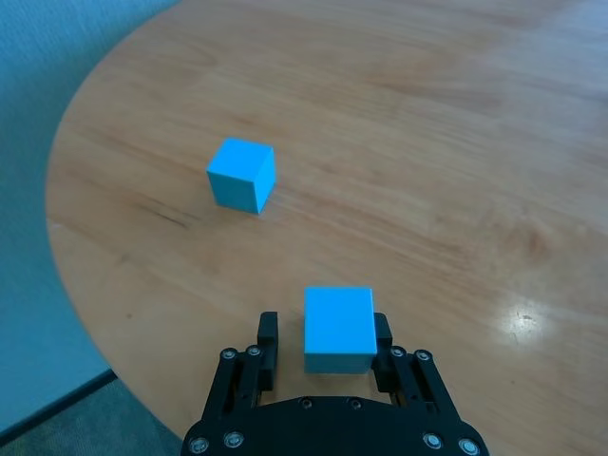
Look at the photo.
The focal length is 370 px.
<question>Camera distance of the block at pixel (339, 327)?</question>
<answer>Maybe 15.3 cm.</answer>
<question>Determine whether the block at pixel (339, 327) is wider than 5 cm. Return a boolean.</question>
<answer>False</answer>
